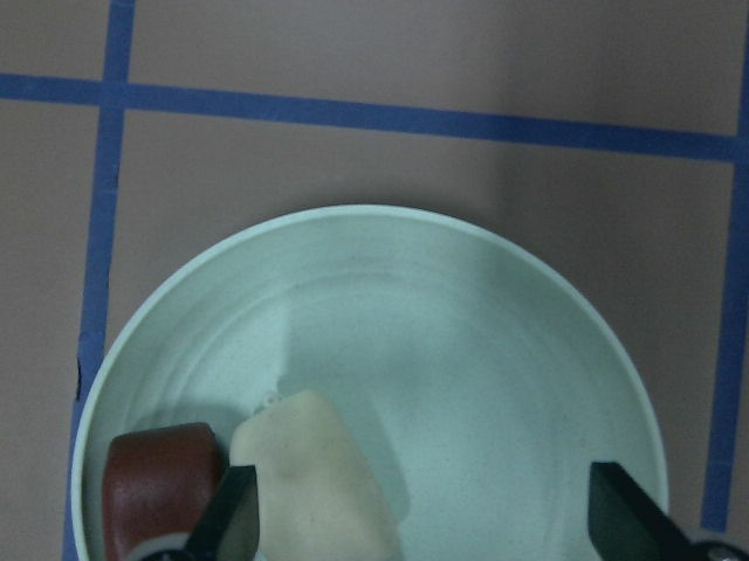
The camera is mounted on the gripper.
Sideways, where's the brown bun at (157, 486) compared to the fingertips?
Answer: Left 8.3 centimeters.
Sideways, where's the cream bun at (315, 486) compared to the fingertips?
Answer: Left 3.6 centimeters.
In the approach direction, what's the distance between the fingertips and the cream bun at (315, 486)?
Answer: 4.0 centimeters.
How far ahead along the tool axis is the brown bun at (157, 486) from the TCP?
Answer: 1.2 centimeters.
